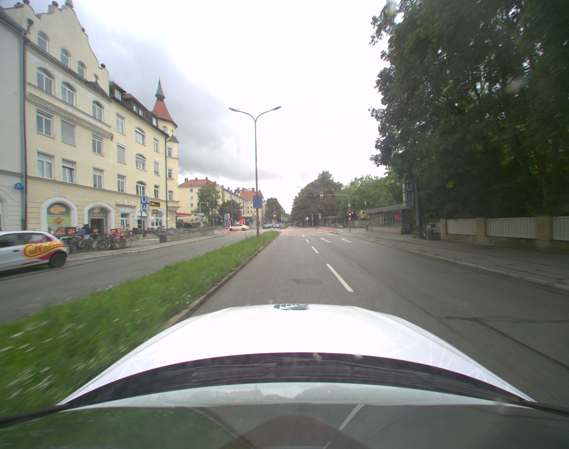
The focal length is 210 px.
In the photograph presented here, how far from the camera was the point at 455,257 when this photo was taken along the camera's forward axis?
8.83 metres

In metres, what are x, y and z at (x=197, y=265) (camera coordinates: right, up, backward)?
(-2.37, -1.09, -5.54)

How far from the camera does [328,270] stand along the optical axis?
6.82 meters

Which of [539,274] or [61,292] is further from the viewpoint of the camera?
[539,274]

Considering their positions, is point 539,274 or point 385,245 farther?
point 385,245

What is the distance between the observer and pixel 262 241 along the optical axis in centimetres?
1374

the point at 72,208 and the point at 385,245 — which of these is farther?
the point at 72,208

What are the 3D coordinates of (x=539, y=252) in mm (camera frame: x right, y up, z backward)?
(10208, -1153, -8647)

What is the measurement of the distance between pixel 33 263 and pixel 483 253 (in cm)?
1797

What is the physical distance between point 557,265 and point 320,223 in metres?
68.9

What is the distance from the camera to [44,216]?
16950mm

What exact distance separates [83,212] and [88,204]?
912 mm

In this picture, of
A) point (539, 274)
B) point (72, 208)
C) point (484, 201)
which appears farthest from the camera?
point (72, 208)

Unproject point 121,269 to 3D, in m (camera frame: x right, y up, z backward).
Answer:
(-6.16, -1.68, -7.85)

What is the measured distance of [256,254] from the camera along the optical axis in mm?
10055

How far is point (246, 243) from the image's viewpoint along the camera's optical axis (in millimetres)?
12760

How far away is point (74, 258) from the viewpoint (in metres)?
10.9

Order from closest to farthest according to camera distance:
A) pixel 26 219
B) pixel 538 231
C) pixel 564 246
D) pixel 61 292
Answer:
1. pixel 61 292
2. pixel 564 246
3. pixel 538 231
4. pixel 26 219

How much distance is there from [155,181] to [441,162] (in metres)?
34.2

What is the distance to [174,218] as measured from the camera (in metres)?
35.8

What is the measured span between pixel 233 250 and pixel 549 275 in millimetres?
9693

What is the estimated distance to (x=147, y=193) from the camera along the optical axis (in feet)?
96.0

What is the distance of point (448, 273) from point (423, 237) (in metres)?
11.3
